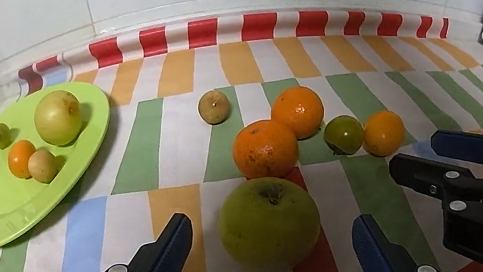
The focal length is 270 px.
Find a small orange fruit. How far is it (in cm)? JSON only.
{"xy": [383, 132], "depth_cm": 18.7}
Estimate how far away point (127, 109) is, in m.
0.24
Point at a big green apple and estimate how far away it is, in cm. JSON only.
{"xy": [269, 223], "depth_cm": 11.6}
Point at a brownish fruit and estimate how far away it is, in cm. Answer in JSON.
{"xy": [213, 107], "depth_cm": 21.2}
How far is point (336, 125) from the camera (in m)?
0.19
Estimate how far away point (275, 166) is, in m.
0.17
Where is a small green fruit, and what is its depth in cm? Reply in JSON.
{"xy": [344, 134], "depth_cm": 18.9}
